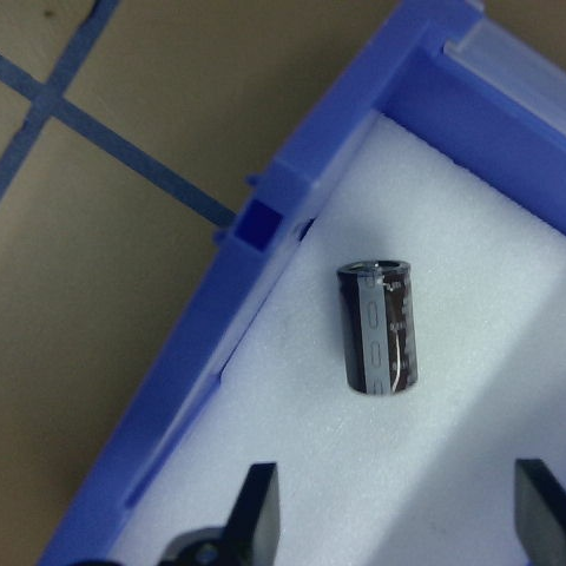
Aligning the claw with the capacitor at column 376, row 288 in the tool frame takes 0.003 metres to the left and 0.050 metres up.
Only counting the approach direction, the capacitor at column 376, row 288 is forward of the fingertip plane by 0.069 metres.
